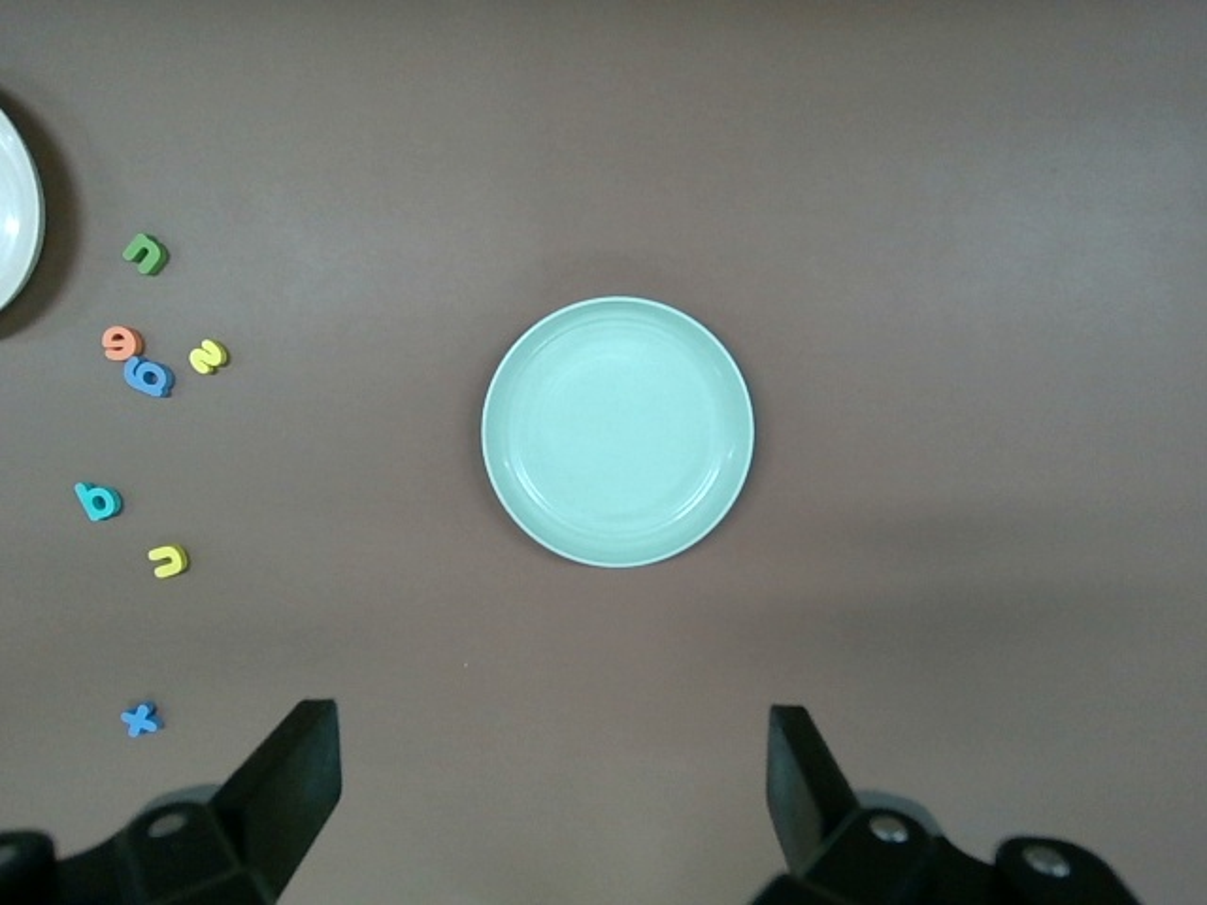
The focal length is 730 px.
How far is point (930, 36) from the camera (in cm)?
52.0
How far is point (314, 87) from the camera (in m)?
0.53
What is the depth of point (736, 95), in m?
0.53
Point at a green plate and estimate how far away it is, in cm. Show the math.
Pixel: (617, 415)
Opposite edges: (483, 432), (753, 432)
Size in the image = 753 − 483 = 270 px
True size ≈ 19.9 cm
Distance from the camera = focal length × true size ÷ size in the image = 730 × 19.9 ÷ 270 = 53.8 cm
